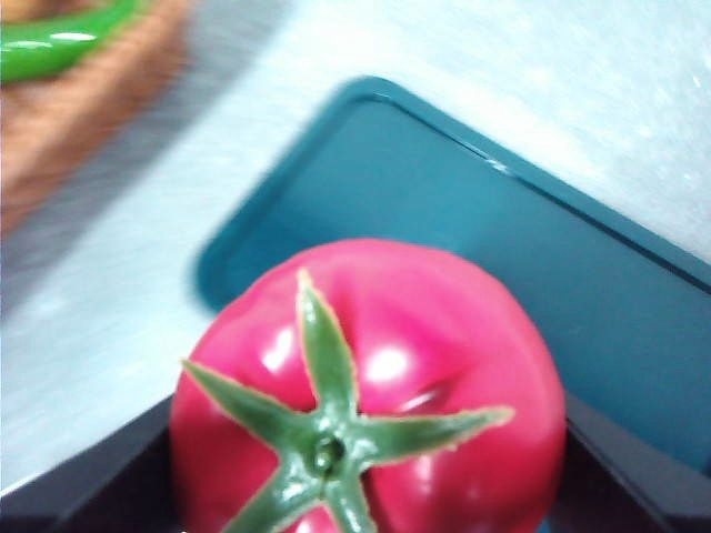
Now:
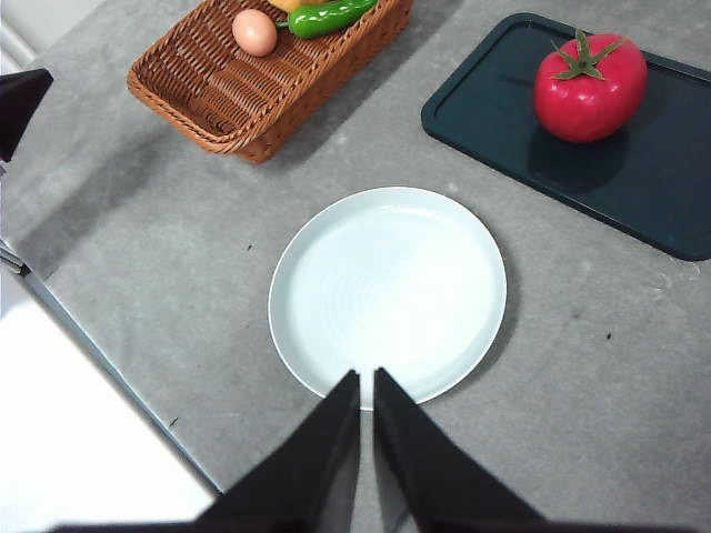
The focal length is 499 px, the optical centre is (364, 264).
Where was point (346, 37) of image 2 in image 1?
[13, 137]
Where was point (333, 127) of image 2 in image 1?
[38, 274]
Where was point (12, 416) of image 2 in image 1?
out of view
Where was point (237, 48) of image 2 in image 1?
out of view
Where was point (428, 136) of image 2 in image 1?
[202, 314]
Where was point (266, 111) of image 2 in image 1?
out of view
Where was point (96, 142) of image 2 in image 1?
out of view
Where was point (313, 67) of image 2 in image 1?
out of view
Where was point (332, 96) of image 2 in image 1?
[40, 205]
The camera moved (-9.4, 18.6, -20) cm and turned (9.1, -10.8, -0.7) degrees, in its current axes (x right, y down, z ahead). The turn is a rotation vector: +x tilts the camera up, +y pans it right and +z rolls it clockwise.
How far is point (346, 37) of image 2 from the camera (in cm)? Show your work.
Match in image 1: (13, 137)
Lens distortion: small
Corrected for the turn = (13, 137) rotated by (-9.1, 10.8, 0.7) degrees = (146, 224)
Disparity in x = 146 - 346 = -200 px
Pixels from centre = 146 - 364 = -218 px
Depth = (focal length * move right - pixels from centre * move ahead) / disparity = (499 * (-9.4) - (-218) * (-20)) / (-200) = (-4690.6 - 4360) / (-200) = -9050.6 / (-200) = 45.3 cm
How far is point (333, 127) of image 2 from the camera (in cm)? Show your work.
Match in image 1: (38, 274)
Lens distortion: small
Corrected for the turn = (38, 274) rotated by (-9.1, 10.8, 0.7) degrees = (155, 346)
Disparity in y = 346 - 127 = 219 px
Pixels from centre = 346 - 264 = 82 px
Depth = (focal length * move down - pixels from centre * move ahead) / disparity = (499 * 18.6 - 82 * (-20)) / 219 = (9281.4 - (-1640)) / 219 = 10921.4 / 219 = 49.9 cm
